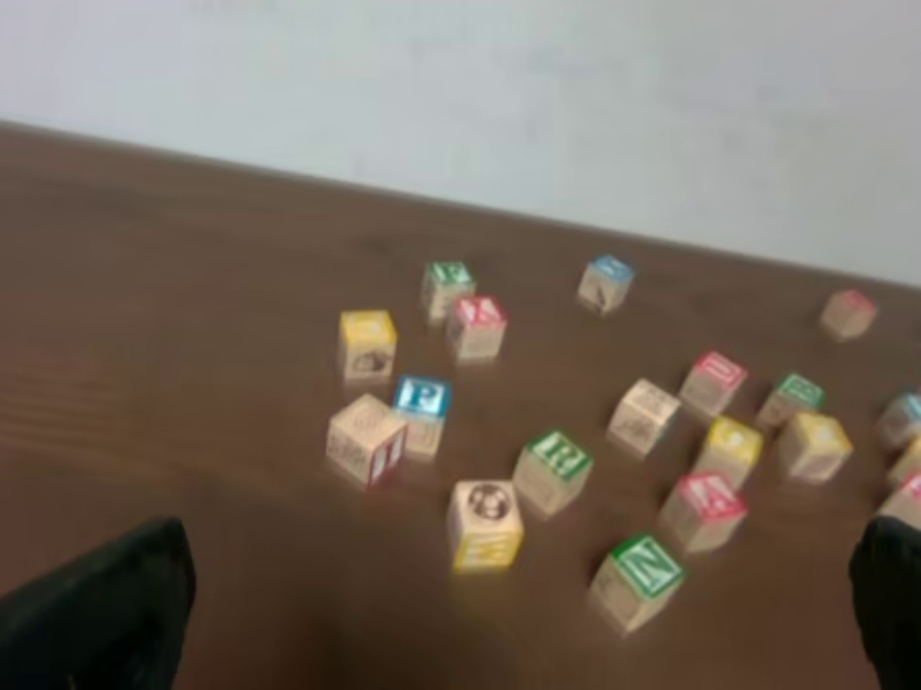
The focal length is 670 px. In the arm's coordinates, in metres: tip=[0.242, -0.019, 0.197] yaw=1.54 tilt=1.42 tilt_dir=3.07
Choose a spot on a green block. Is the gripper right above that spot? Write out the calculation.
Green block: pixel (643, 558)
Where the gripper would land: below the picture
Error right in the picture ≈ 0.110 m
Error up in the picture ≈ 0.141 m
Picture right, in the arm's axes = (cos(yaw), sin(yaw)) = (cos(1.54), sin(1.54)) = (0.031, 1.000)
Picture up, in the arm's axes = (-sin(yaw), cos(yaw)) = (-1.000, 0.031)
Move = error right * picture right + error up * picture up = 0.110 * (0.031, 1.000) + 0.141 * (-1.000, 0.031) = (-0.138, 0.114) m
Target = tip + move = (0.242, -0.019) + (-0.138, 0.114) = (0.104, 0.095) m
Length of the move = sqrt((-0.138)^2 + 0.114^2) = 0.179 m
Lined up (within 0.02 m)? 0.179 >= 0.02, so no
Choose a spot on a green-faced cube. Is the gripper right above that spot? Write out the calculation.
Green-faced cube: pixel (556, 463)
Where the gripper would land: below the picture
Error right in the picture ≈ 0.067 m
Error up in the picture ≈ 0.193 m
Picture right, in the arm's axes = (cos(yaw), sin(yaw)) = (cos(1.54), sin(1.54)) = (0.031, 1.000)
Picture up, in the arm's axes = (-sin(yaw), cos(yaw)) = (-1.000, 0.031)
Move = error right * picture right + error up * picture up = 0.067 * (0.031, 1.000) + 0.193 * (-1.000, 0.031) = (-0.191, 0.073) m
Target = tip + move = (0.242, -0.019) + (-0.191, 0.073) = (0.051, 0.054) m
Length of the move = sqrt((-0.191)^2 + 0.073^2) = 0.204 m
Lined up (within 0.02 m)? 0.204 >= 0.02, so no
